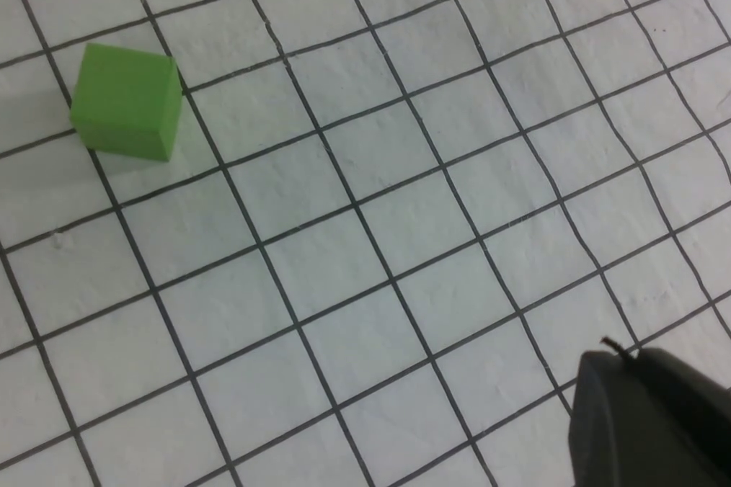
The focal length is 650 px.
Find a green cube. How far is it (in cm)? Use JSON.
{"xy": [127, 104], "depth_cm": 25.8}
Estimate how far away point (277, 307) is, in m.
0.28
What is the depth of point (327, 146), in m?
0.31
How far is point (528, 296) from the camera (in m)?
0.31
